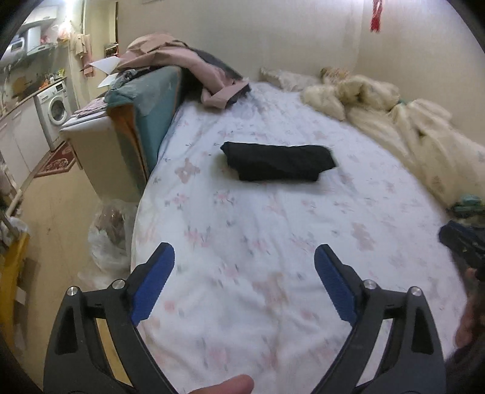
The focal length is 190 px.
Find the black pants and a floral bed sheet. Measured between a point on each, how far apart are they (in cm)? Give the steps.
Black pants: pixel (277, 161), depth ≈ 44.0 cm
Floral bed sheet: pixel (273, 242), depth ≈ 32.9 cm
Gap in the image plane ≈ 17.0 cm
Depth gap = 44.0 - 32.9 = 11.1 cm
Straight-line distance = sqrt(gap in the image plane^2 + depth gap^2) = sqrt(17.0^2 + 11.1^2) = 20.3 cm
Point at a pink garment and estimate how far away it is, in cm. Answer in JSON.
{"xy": [203, 69], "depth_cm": 67.4}
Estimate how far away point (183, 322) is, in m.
0.20
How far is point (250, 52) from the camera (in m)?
1.10
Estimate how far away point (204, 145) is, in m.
0.52
